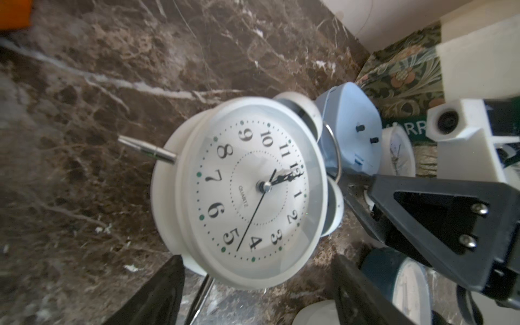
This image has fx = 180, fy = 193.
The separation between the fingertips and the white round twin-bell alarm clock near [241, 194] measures 1.4 in.
